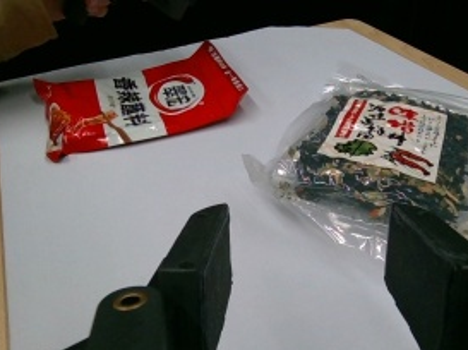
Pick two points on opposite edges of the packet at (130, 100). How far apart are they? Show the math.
Real size ≈ 20.4 cm
Edges: (48, 119), (238, 77)
Apparent size = √((238 − 48)² + (119 − 77)²) = 195 px
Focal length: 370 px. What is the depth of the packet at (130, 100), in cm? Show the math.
Depth = focal length × real size ÷ apparent size = 370 × 20.4 ÷ 195 = 38.7 cm
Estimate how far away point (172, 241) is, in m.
0.287
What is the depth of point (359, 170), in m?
0.307
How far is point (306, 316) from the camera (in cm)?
24.2
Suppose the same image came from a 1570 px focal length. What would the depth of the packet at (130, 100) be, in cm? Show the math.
Depth = focal length × real size ÷ apparent size = 1570 × 20.4 ÷ 195 = 164.2 cm
